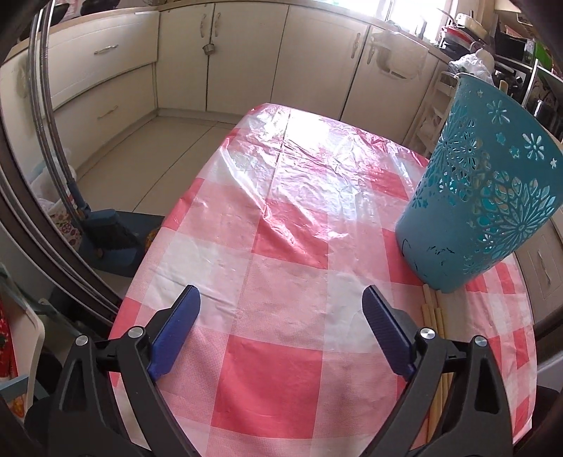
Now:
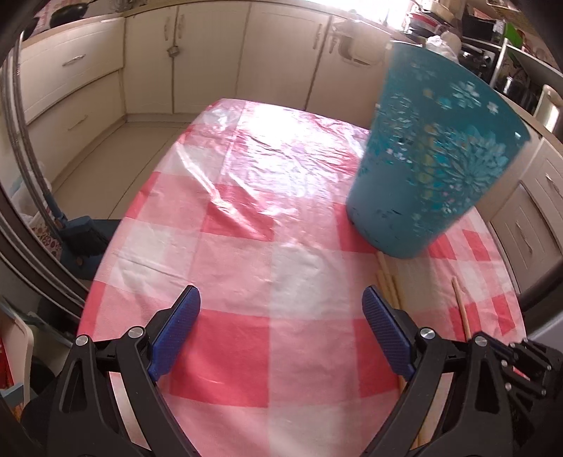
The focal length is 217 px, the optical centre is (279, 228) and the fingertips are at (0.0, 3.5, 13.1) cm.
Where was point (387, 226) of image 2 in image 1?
[439, 262]
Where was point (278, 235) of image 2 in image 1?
[333, 262]
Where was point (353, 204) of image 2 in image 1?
[405, 235]
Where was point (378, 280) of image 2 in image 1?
[422, 313]
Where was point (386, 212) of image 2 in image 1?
[440, 249]
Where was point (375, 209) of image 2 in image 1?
[430, 245]
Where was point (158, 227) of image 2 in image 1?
[203, 243]
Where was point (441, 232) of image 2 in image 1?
[484, 269]
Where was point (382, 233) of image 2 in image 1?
[432, 268]
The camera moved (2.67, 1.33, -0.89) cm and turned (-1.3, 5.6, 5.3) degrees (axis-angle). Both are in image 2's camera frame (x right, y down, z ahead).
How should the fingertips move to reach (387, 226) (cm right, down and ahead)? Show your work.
Match in image 1: (439, 262)
Lens distortion: too large to triangulate
Estimated depth ~ 15.7 cm
Right of the camera ~ 8.6 cm
Down from the camera ~ -0.2 cm
From the fingertips = (right, down, depth) - fingertips = (8.6, -0.2, 15.7) - (0.0, 3.5, 13.1) = (8.6, -3.7, 2.6) cm
Between the fingers? no
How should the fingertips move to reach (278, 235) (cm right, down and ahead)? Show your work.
Match in image 1: (333, 262)
Lens distortion: small
Corrected for the turn = (333, 262) rotated by (1.3, -5.6, -5.3) degrees = (313, 252)
Parallax in x = 313 - 278 = 35 px
Pixels from centre = 313 - 279 = 34 px
Depth = (focal length * move right - pixels from centre * move ahead) / parallax = (217 * 2.67 - 34 * (-0.89)) / 35 = (579.39 - (-30.26)) / 35 = 609.65 / 35 = 17.4 cm
Right of the camera = (x - centre x) * depth / focal length = (278 - 279) * 17.4 / 217 = -0.1 cm
Down from the camera = (y - centre y) * depth / focal length = (235 - 228) * 17.4 / 217 = 0.6 cm
From the fingertips = (right, down, depth) - fingertips = (-0.1, 0.6, 17.4) - (0.0, 3.5, 13.1) = (-0.1, -2.9, 4.3) cm
Between the fingers? no
